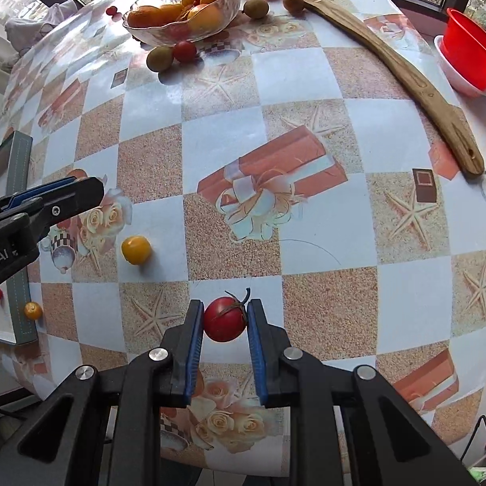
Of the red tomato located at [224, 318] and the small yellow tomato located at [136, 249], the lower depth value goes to the red tomato.
